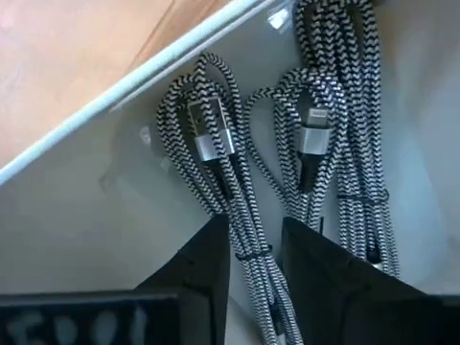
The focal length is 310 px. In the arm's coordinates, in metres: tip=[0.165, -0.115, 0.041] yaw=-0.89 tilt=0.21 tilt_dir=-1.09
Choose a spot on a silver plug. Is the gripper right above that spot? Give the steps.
Silver plug: at (207, 147)
Going straight down, the gripper lands at: (244, 199)
Error right in the picture ≈ -0.015 m
Error up in the picture ≈ 0.023 m
Picture right, in the arm's axes = (cos(yaw), sin(yaw)) = (cos(-0.89), sin(-0.89)) = (0.629, -0.777)
Picture up, in the arm's axes = (-sin(yaw), cos(yaw)) = (0.777, 0.629)
Move = error right × picture right + error up × picture up = -0.015 × (0.629, -0.777) + 0.023 × (0.777, 0.629) = (0.008, 0.026) m
New position = tip + move = (0.165, -0.115) + (0.008, 0.026) = (0.173, -0.089) m
Distance to move = √(0.008² + 0.026²) = 0.027 m
Lined up (within 0.02 m)? 0.027 ≥ 0.02, so no
